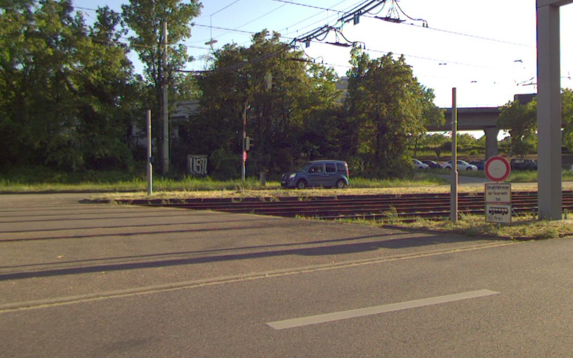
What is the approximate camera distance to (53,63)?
33.5 metres

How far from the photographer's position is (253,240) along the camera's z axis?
10.3 meters

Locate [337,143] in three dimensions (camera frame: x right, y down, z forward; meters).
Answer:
(4.62, -3.03, 47.19)

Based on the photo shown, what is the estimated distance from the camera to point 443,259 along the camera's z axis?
333 inches

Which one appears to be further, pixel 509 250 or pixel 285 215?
pixel 285 215

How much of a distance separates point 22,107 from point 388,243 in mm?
30585

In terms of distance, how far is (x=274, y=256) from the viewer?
29.0ft

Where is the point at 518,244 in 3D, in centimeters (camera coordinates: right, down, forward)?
(449, 122, 1009)

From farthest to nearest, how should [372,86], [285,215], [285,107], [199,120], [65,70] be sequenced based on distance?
[285,107] → [372,86] → [199,120] → [65,70] → [285,215]

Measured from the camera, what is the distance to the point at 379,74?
47228 millimetres

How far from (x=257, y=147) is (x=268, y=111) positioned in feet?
9.63

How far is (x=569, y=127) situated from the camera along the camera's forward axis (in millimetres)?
76970

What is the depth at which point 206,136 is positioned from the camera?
1608 inches

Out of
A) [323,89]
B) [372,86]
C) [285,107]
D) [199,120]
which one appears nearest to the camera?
[199,120]

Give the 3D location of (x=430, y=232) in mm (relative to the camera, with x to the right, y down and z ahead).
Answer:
(3208, 1133, 11738)

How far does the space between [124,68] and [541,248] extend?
33.7m

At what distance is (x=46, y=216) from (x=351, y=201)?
390 inches

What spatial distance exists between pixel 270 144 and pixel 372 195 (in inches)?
921

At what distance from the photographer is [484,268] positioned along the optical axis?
7.79m

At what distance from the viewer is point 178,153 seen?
1594 inches

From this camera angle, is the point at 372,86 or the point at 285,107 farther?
the point at 285,107

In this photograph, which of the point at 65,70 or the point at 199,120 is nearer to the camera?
the point at 65,70

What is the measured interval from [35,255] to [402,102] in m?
41.9
